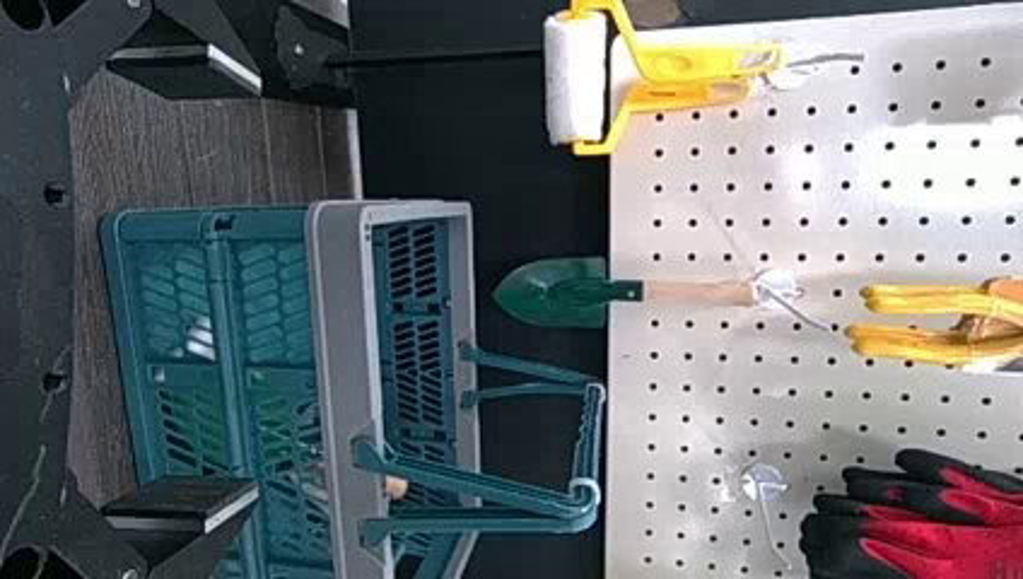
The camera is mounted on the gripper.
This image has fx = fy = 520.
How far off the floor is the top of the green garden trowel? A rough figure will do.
380 millimetres
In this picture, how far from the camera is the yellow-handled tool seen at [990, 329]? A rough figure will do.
334 millimetres
